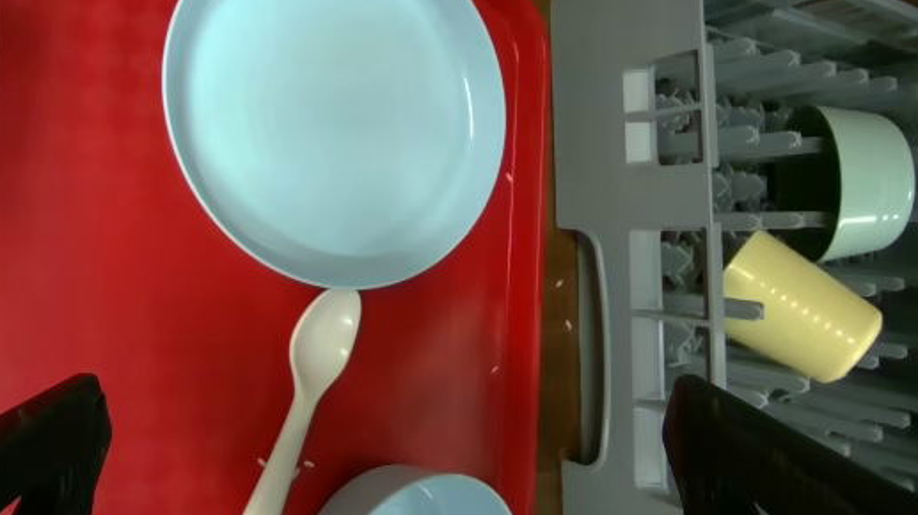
**If x were measured leftward from the right edge, which of the cup and the image centre would have the higher x, the object or the centre? Format: JSON**
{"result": "the centre"}

**If the image centre were the origin and the x-axis pointed left, would the cup's x value be positive or negative? Format: JSON**
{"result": "negative"}

